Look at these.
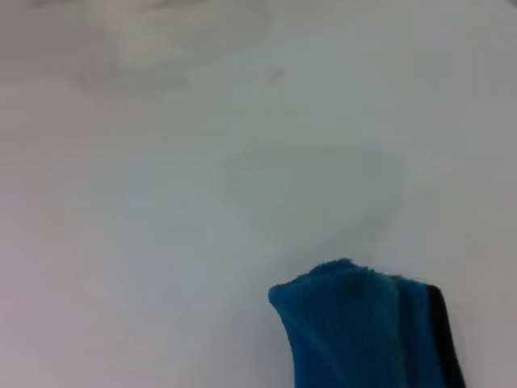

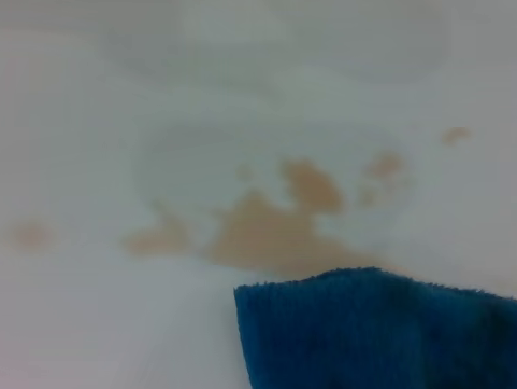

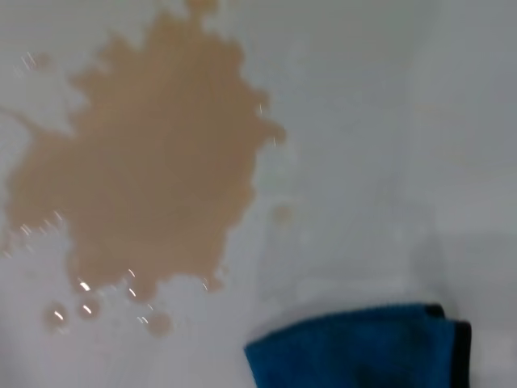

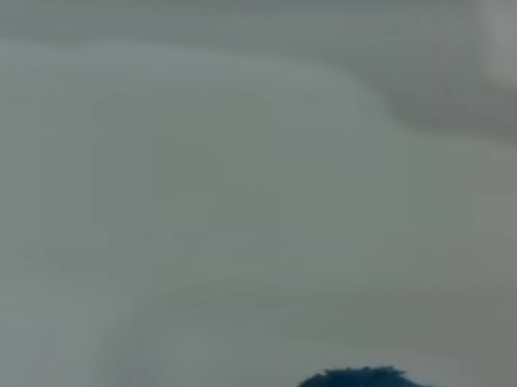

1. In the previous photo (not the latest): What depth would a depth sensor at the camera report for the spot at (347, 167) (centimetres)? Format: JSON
{"result_cm": 27.4}
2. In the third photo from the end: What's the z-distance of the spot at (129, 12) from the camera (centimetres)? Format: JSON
{"result_cm": 25.7}
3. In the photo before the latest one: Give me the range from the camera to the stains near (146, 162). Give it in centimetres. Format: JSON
{"result_cm": 27.9}
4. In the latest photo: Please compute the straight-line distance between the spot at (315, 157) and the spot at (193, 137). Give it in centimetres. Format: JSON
{"result_cm": 2.9}
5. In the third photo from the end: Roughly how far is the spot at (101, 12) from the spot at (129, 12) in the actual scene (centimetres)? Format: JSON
{"result_cm": 1.1}
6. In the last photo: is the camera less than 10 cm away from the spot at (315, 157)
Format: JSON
{"result": false}
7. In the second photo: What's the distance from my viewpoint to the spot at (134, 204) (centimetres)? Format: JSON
{"result_cm": 21.5}
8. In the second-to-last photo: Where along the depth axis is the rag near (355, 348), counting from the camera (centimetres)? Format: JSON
{"result_cm": 26.1}
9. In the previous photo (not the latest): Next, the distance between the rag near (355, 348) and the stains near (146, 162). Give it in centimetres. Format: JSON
{"result_cm": 15.4}
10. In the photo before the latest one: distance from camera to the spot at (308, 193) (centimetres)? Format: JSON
{"result_cm": 27.4}
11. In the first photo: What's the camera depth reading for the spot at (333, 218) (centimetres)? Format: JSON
{"result_cm": 26.1}
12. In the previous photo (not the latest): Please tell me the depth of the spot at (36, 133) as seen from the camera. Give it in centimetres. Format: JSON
{"result_cm": 28.1}
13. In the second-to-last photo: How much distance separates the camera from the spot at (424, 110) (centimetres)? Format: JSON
{"result_cm": 27.6}
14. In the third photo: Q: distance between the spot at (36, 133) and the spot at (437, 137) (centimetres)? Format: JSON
{"result_cm": 22.6}
